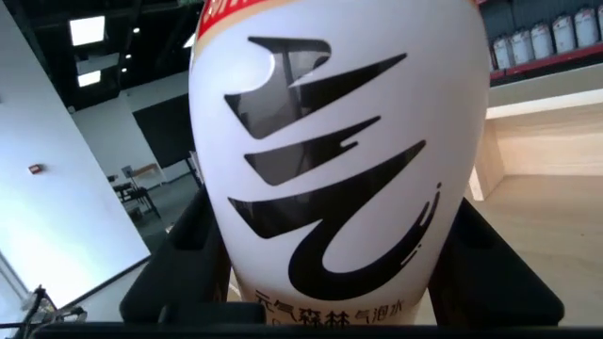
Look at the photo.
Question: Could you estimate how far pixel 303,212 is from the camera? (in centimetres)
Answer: 6.3 centimeters

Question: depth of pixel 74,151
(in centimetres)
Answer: 295.6 centimeters

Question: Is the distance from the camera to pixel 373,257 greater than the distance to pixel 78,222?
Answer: no

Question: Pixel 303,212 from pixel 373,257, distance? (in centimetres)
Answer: 1.9 centimeters

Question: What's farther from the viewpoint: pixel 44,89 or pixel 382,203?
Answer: pixel 44,89

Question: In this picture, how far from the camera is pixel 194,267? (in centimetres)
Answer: 7.5 centimeters

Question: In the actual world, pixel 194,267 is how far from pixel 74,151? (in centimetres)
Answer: 359.0 centimeters

